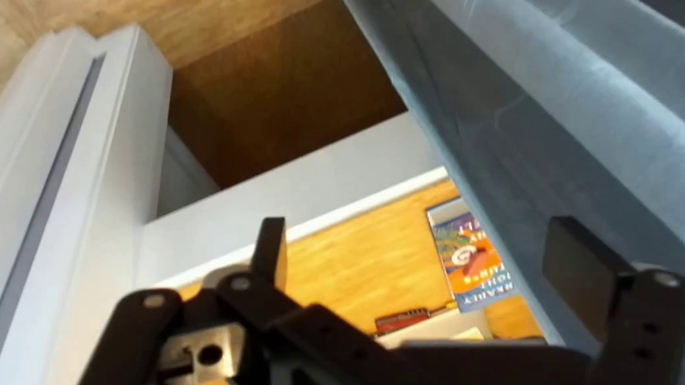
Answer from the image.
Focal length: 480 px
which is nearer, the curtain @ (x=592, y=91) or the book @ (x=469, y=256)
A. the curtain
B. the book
A
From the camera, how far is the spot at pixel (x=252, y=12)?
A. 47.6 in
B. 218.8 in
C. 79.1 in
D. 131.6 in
A
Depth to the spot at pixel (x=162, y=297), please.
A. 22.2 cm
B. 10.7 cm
B
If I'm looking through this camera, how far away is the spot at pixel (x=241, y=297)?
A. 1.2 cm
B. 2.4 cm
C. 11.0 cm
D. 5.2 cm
C
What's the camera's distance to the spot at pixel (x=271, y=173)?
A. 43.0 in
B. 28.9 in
B
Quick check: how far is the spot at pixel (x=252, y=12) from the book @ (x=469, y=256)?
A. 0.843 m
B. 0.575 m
A
